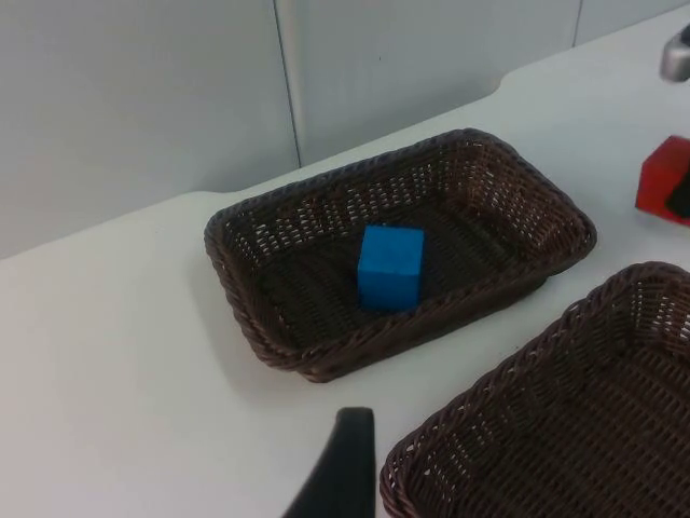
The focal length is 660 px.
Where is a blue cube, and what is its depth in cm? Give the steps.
Position in the image: (388, 267)
Edges: (358, 266), (420, 271)
Size in the image = sqrt((420 - 358)**2 + (271 - 266)**2) = 62 px
True size ~ 4.9 cm
Depth = focal length * true size / size in the image = 660 * 4.9 / 62 = 52.2 cm
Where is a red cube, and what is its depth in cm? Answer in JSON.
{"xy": [660, 178], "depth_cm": 52.8}
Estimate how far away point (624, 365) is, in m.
0.509
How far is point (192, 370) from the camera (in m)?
0.546
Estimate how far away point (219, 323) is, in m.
0.579
